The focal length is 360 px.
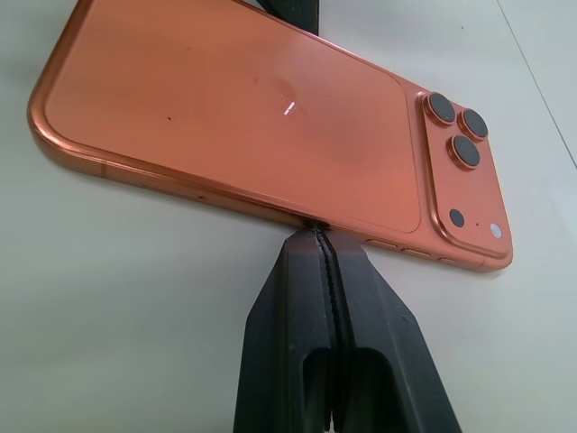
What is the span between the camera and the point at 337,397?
61 mm

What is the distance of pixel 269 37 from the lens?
116 millimetres

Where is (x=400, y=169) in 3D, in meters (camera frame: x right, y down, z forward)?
(0.039, -0.016, 0.119)

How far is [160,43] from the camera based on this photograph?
9.5 centimetres

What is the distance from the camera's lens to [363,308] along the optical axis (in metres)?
0.062

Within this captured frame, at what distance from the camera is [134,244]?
8.3cm

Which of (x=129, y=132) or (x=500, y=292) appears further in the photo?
(x=500, y=292)

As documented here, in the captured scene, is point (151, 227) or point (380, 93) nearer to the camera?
point (151, 227)

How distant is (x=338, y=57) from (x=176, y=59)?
0.061 meters

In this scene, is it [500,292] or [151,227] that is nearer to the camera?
[151,227]

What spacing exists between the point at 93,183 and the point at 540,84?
26.1 cm

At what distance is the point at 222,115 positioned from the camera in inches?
3.74

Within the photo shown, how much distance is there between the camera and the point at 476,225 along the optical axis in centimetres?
12.8

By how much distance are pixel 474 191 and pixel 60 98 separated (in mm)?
136

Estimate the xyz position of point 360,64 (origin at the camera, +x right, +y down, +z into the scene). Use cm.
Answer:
(2.9, -5.7, 13.2)

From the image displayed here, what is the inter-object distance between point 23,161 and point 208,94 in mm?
47

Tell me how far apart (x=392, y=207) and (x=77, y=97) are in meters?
0.089

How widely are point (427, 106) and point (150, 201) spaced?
0.364ft

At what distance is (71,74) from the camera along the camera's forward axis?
0.082 m

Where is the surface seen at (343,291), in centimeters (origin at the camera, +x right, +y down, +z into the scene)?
(1.1, 1.4, 6.5)

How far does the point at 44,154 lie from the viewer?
0.082 m
